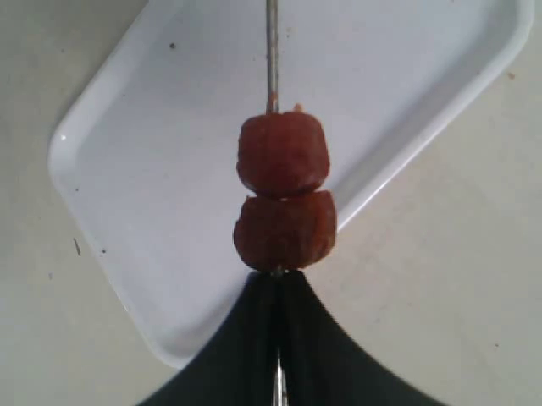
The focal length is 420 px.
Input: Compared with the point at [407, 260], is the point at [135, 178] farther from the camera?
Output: yes
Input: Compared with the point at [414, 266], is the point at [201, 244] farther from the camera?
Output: yes
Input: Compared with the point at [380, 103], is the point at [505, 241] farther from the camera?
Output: no
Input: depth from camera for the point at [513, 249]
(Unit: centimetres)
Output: 17.5
